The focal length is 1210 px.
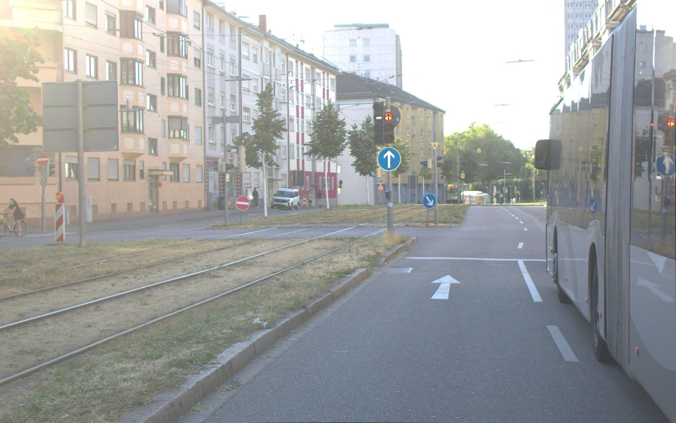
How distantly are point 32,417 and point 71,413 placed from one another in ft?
1.07

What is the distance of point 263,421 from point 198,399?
0.51 m

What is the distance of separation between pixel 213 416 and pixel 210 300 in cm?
836

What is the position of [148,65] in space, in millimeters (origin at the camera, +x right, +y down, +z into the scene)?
(-11037, -8314, 71060)

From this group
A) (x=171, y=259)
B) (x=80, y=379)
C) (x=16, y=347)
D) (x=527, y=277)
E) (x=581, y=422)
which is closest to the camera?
(x=581, y=422)

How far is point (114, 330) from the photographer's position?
41.5ft

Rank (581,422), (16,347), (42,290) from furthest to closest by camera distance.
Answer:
(42,290) > (16,347) > (581,422)

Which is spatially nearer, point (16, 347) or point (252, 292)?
point (16, 347)

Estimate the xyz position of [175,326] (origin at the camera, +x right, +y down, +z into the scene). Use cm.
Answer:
(-168, 124, 1263)

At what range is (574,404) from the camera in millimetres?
8637

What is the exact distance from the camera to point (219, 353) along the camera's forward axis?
32.7 feet

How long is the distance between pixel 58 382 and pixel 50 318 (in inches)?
191

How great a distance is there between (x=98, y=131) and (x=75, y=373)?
2228 cm

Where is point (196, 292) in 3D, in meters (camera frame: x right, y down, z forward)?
(-2.03, 1.24, 17.63)

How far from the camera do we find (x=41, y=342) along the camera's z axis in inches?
469

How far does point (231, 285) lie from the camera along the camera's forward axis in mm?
18853

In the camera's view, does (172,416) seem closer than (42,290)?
Yes

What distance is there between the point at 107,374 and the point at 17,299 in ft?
25.9

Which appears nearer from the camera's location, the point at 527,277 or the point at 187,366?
the point at 187,366

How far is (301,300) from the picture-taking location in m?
14.8

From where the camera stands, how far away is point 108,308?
1495cm

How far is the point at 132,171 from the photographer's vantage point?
231ft

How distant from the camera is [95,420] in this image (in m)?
7.24
